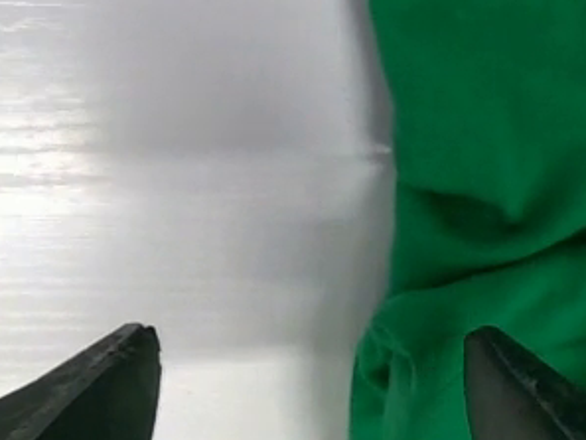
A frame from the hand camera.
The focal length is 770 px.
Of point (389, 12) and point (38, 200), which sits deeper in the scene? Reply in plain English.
Point (38, 200) lies farther out.

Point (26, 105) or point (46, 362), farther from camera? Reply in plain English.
It would be point (46, 362).

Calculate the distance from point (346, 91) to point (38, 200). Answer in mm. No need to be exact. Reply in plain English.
73 millimetres or so.

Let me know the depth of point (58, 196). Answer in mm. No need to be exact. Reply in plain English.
It's about 178 millimetres away.

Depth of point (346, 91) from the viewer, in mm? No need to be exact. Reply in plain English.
Roughly 171 millimetres.

